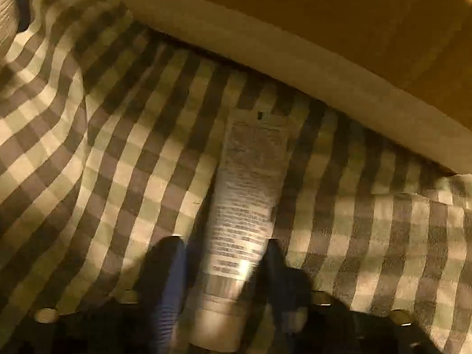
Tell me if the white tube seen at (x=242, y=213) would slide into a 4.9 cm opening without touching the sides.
Yes.
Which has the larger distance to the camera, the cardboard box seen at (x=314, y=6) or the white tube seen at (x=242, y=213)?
white tube
